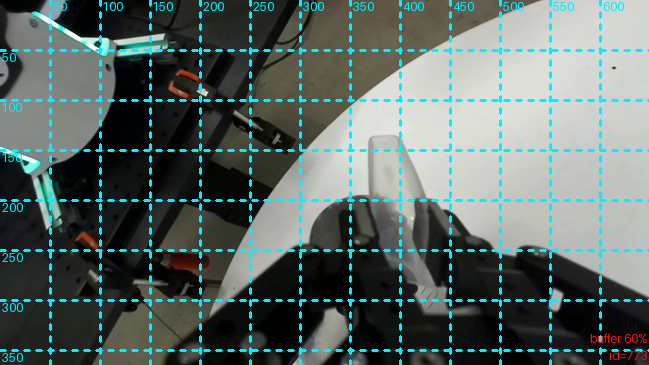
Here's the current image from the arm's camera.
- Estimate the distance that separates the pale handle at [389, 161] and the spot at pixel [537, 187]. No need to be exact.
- 0.22 m
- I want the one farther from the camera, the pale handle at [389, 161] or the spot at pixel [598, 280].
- The pale handle at [389, 161]
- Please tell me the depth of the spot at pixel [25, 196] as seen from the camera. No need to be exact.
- 0.46 m
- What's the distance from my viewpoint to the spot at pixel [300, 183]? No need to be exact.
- 0.43 m
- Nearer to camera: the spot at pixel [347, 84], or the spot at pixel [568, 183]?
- The spot at pixel [568, 183]
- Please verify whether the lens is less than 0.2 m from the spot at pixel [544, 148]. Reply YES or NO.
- NO
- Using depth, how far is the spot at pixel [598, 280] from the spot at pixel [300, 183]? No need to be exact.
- 0.34 m
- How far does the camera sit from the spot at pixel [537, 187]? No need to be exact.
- 0.33 m
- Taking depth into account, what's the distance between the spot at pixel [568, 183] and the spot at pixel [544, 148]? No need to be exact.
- 0.04 m
